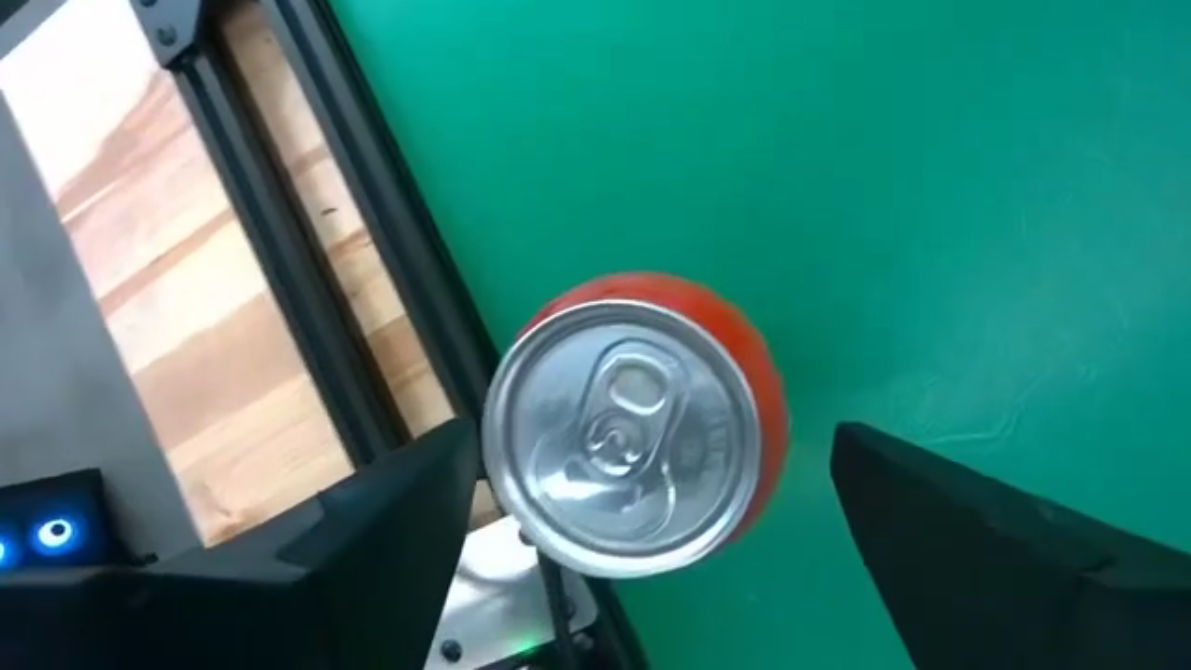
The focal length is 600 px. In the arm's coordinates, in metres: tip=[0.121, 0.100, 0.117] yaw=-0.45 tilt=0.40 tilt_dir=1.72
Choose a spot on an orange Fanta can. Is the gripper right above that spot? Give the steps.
Orange Fanta can: at (639, 447)
Where the gripper would land: (659, 441)
Error right in the picture ≈ -0.004 m
Error up in the picture ≈ -0.002 m
Picture right, in the arm's axes = (cos(yaw), sin(yaw)) = (cos(-0.45), sin(-0.45)) = (0.900, -0.435)
Picture up, in the arm's axes = (-sin(yaw), cos(yaw)) = (0.435, 0.900)
Move = error right * picture right + error up * picture up = -0.004 * (0.900, -0.435) + (-0.002) * (0.435, 0.900) = (-0.004, 0.000) m
New position = tip + move = (0.121, 0.100) + (-0.004, 0.000) = (0.117, 0.100) m
Length of the move = sqrt((-0.004)^2 + 0.000^2) = 0.004 m
Lined up (within 0.02 m)? 0.004 < 0.02, so yes
